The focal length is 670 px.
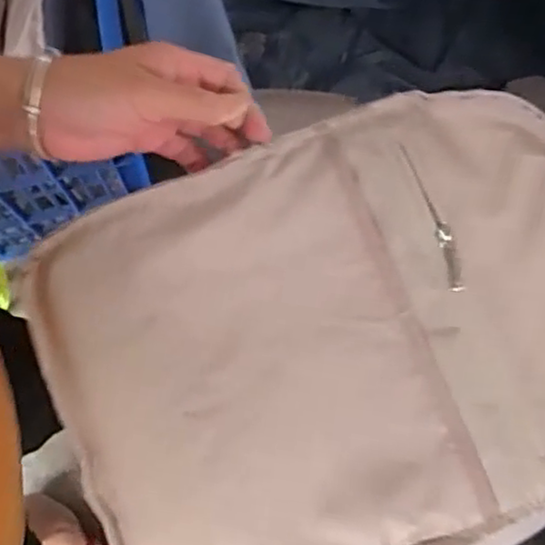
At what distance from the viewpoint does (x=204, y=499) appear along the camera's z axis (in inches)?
16.81

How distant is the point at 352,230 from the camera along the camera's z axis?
0.43 m

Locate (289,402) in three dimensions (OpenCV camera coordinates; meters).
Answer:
(0.011, 0.083, 0.431)

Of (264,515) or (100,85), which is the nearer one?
(100,85)

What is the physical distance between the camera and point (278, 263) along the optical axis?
432 mm

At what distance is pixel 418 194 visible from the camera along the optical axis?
42.1 cm

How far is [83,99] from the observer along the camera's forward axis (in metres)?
0.37

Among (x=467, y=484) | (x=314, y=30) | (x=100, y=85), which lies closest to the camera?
(x=100, y=85)

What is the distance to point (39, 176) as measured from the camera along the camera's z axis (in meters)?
0.91

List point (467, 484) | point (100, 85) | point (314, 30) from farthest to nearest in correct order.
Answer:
point (314, 30) > point (467, 484) > point (100, 85)

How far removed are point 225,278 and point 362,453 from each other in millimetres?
140

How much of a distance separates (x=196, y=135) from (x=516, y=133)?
20.0 cm

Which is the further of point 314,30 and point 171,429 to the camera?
point 314,30

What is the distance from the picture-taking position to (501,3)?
4.453 feet

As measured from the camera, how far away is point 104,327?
0.43 metres

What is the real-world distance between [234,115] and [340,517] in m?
0.26

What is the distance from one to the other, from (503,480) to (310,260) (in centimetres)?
17.5

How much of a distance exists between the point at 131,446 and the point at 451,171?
0.872ft

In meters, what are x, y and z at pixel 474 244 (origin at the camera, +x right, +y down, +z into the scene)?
(0.124, -0.018, 0.418)

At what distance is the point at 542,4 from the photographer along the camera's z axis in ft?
4.36

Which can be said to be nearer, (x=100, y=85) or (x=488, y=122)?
(x=100, y=85)

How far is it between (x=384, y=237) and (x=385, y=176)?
0.128 feet

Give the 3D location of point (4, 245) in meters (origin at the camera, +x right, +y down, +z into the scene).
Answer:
(-0.464, -0.047, 1.135)
